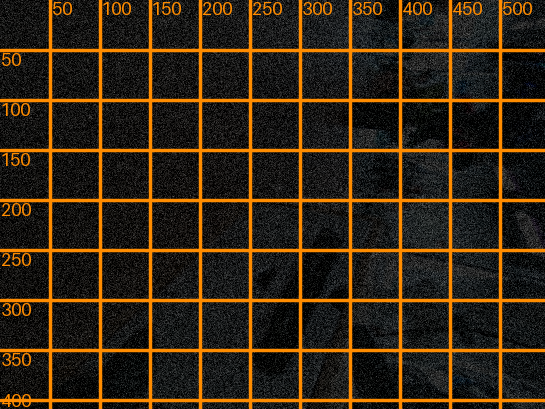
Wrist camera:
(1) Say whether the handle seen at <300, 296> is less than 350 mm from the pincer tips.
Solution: Yes
